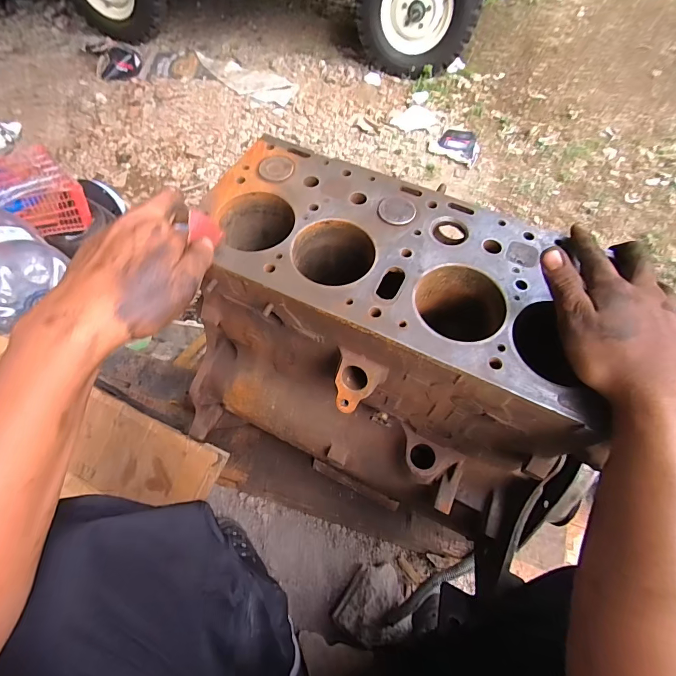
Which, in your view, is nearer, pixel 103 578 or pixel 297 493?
pixel 103 578

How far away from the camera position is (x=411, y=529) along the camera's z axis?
0.660m

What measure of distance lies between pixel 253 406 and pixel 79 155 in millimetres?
2208

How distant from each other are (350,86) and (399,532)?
2.522m

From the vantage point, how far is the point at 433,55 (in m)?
2.230

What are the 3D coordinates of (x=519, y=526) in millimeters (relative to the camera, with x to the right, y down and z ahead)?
(212, 221, 436)

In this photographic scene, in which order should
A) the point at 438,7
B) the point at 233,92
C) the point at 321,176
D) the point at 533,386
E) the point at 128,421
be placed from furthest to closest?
the point at 233,92 → the point at 438,7 → the point at 128,421 → the point at 321,176 → the point at 533,386

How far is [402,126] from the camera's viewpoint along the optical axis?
6.949 feet

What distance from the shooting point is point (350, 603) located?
2.035 ft

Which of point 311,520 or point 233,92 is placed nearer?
point 311,520

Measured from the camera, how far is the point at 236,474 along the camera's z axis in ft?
2.298

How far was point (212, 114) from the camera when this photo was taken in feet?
7.239

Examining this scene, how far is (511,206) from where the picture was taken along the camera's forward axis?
1.777 metres

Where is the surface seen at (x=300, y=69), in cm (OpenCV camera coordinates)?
(-24.3, -173.3, 240.8)

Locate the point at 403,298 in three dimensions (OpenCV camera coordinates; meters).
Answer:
(0.058, -0.035, 0.329)

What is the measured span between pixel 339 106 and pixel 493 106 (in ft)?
2.958

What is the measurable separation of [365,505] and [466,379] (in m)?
0.477

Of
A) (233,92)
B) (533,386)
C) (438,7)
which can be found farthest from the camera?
(233,92)

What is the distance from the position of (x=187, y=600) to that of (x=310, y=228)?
37.4 centimetres

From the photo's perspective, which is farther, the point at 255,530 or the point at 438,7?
the point at 438,7

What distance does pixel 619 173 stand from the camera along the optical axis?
182.2 cm

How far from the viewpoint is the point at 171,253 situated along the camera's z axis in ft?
0.895

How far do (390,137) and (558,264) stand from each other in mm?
2095
